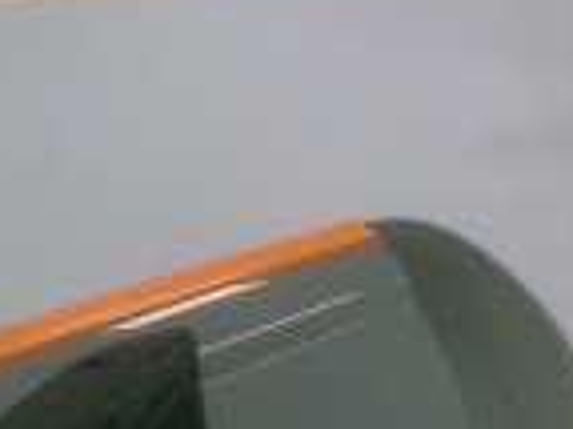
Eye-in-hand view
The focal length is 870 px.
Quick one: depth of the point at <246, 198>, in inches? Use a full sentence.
The z-distance from the camera to the point at <246, 198> is 11.0 in.

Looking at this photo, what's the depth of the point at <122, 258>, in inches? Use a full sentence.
The point at <122, 258> is at a depth of 10.1 in.

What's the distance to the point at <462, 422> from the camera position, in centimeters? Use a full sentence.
Measured from the camera, the point at <462, 422> is 20.4 cm away.

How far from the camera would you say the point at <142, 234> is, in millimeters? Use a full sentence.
The distance between the lens and the point at <142, 234> is 266 mm.

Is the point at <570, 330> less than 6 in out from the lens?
no

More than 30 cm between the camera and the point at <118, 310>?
no

